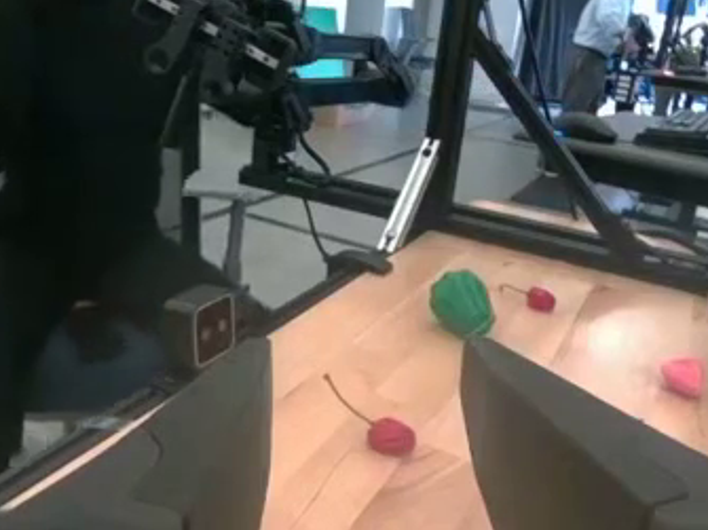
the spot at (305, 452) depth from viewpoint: 40 centimeters
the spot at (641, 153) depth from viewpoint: 112 centimeters
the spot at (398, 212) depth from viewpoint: 76 centimeters
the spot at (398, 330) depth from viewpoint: 57 centimeters
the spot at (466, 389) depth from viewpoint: 11 centimeters
